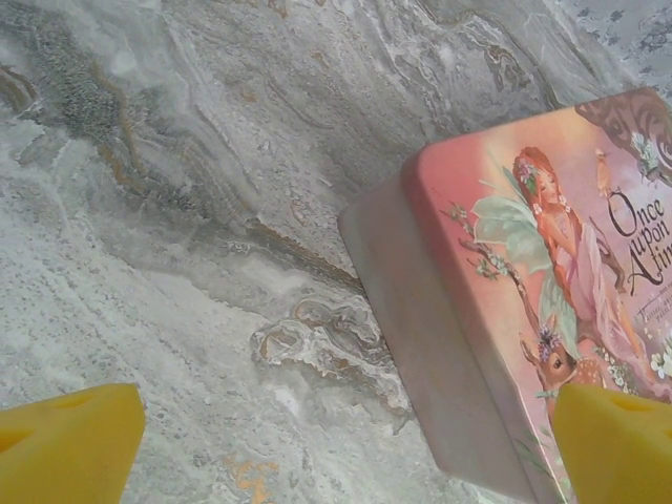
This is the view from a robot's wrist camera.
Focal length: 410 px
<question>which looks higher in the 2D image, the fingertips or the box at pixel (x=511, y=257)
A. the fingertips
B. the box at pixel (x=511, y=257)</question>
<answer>B. the box at pixel (x=511, y=257)</answer>
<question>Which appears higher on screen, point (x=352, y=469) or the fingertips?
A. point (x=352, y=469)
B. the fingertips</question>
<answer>B. the fingertips</answer>
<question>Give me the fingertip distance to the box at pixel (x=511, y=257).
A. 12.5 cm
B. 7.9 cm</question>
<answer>A. 12.5 cm</answer>
